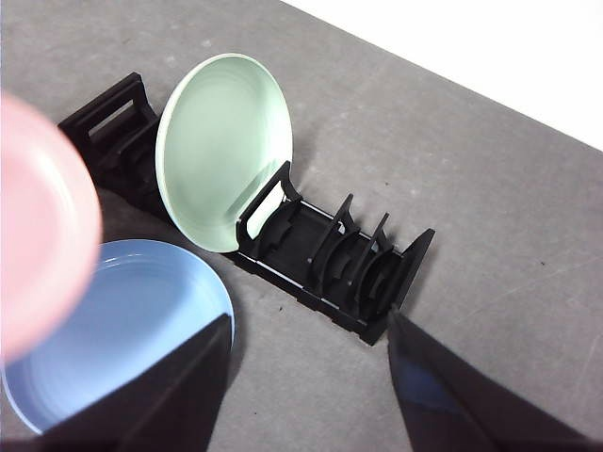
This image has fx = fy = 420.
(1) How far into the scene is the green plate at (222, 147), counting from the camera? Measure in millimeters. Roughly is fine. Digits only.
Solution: 452
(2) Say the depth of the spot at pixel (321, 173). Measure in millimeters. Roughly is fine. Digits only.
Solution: 580
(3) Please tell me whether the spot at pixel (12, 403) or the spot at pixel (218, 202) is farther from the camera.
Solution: spot at pixel (218, 202)
